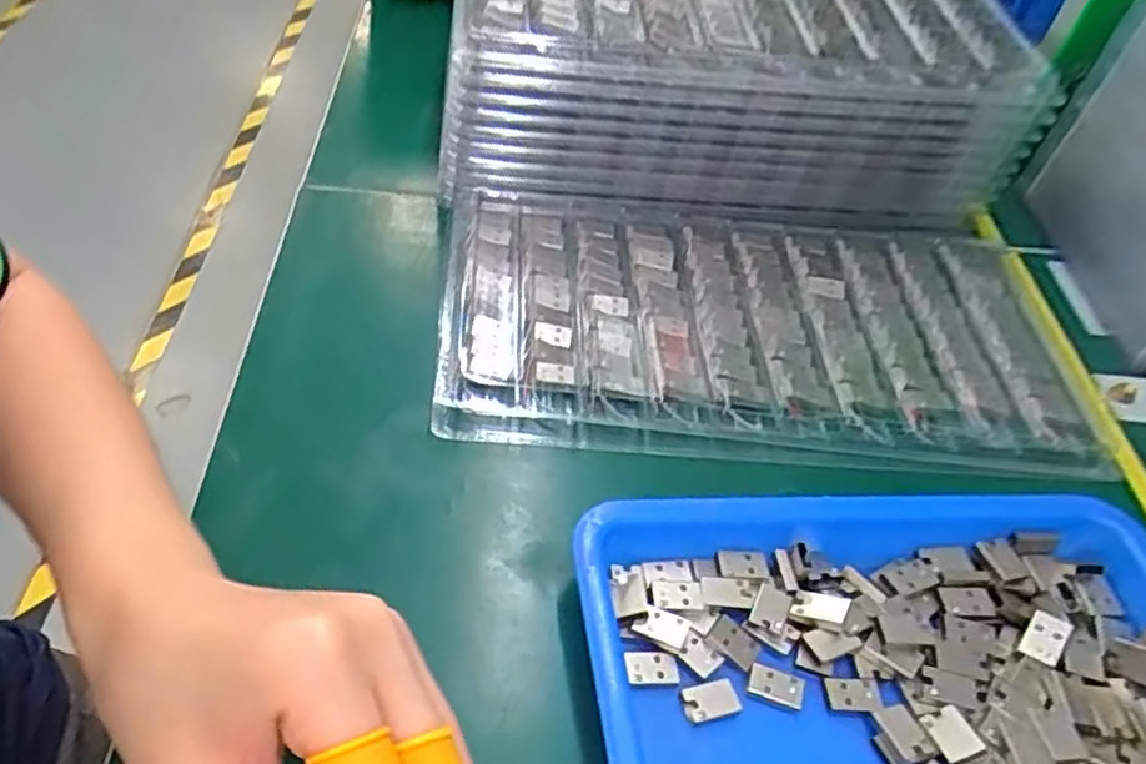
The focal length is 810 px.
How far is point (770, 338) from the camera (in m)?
0.39
